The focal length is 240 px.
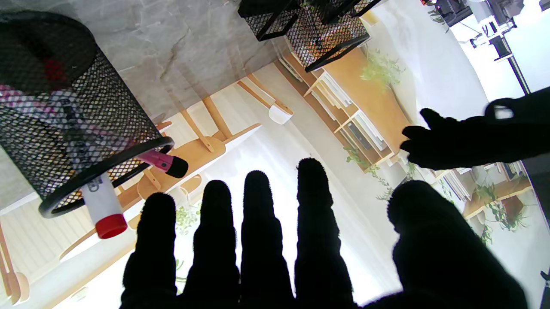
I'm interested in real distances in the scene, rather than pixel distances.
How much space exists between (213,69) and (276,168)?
0.726ft

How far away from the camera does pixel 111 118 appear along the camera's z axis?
0.149 meters

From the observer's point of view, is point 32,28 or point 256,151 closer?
point 32,28

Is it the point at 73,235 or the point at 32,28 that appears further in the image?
the point at 73,235

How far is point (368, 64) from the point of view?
65.0cm

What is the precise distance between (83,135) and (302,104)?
18.14 inches

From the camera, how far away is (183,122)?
18.36 inches

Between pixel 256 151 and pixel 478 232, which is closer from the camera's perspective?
pixel 256 151

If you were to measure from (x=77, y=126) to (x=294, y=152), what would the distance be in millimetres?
401

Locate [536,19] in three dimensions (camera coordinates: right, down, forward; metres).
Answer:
(1.896, -0.974, 1.608)

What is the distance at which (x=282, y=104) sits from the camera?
0.531m

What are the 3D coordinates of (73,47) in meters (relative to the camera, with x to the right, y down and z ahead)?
(-0.130, -0.072, 0.154)

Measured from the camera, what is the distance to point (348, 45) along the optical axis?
286 mm

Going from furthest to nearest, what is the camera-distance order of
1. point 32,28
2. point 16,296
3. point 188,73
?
1. point 16,296
2. point 188,73
3. point 32,28

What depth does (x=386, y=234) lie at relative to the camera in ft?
1.640

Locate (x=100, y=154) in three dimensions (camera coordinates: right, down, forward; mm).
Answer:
(-95, -1, 131)

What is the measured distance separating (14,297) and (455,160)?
647 millimetres

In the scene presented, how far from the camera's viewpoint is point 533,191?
0.840m

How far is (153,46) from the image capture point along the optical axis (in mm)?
226

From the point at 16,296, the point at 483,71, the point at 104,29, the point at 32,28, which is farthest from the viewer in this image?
the point at 483,71

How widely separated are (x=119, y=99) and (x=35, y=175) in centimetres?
6.5

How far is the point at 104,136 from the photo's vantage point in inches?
5.48

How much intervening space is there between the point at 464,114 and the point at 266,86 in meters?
0.657
